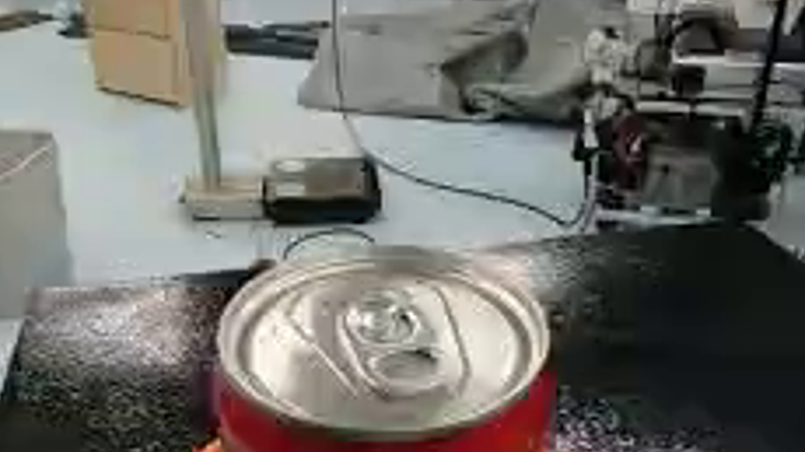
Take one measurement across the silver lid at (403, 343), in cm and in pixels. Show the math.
Real size ≈ 5.3 cm
Opposite edges: (218, 343), (547, 343)
Size in pixels = 547 − 218 = 329 px
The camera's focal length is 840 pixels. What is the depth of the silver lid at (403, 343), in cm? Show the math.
Distance = focal length × real size ÷ size in pixels = 840 × 5.3 ÷ 329 = 13.5 cm
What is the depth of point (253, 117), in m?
3.46
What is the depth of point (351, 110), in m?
3.47
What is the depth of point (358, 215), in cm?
255.7
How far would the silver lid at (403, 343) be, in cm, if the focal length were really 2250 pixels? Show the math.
Distance = focal length × real size ÷ size in pixels = 2250 × 5.3 ÷ 329 = 36.2 cm
